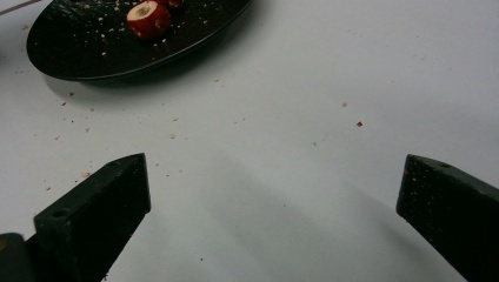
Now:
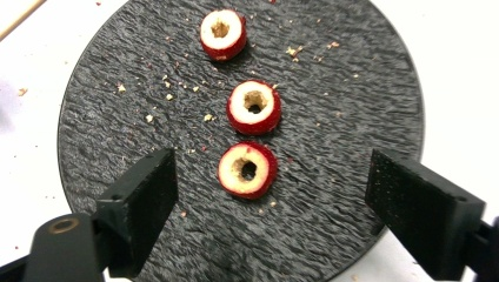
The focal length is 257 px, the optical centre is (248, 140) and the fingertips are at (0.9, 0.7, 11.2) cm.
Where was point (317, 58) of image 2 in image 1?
out of view
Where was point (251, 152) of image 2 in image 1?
[148, 3]
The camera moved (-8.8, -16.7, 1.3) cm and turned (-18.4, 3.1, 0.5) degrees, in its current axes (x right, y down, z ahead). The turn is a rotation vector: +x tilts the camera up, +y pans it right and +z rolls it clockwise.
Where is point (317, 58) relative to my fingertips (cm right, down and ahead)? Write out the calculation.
Same point in image 1: out of view, so can't triangulate
Depth by eye ≈ 15.6 cm
Right of the camera = (x - centre x) × depth / focal length = (317 - 248) × 15.6 / 257 = 4.2 cm
Down from the camera = (y - centre y) × depth / focal length = (58 - 140) × 15.6 / 257 = -5.0 cm
Offset = (right, down, depth) - fingertips = (4.2, -5.0, 15.6) - (0.9, 0.7, 11.2) = (3.3, -5.7, 4.4) cm
Is that point where the fingertips would close? no
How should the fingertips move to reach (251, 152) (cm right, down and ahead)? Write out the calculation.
Same point in image 1: (148, 3)
Lens distortion: small
With the camera's turn undone = (148, 3) rotated by (18.4, -3.1, -0.5) degrees = (98, -136)
Shift in y = -136 - 152 = -288 px
Pixels from centre = -136 - 140 = -276 px
Depth = (focal length × move down - pixels from centre × move ahead) / shift = (257 × (-16.7) - (-276) × 1.3) / (-288) = (-4291.9 - (-358.8)) / (-288) = -3933.1 / (-288) = 13.7 cm
Right of the camera = (x - centre x) × depth / focal length = (251 - 248) × 13.7 / 257 = 0.2 cm
Down from the camera = (y - centre y) × depth / focal length = (152 - 140) × 13.7 / 257 = 0.6 cm
Offset = (right, down, depth) - fingertips = (0.2, 0.6, 13.7) - (0.9, 0.7, 11.2) = (-0.7, -0.1, 2.5) cm
Is that point where the fingertips would close? no
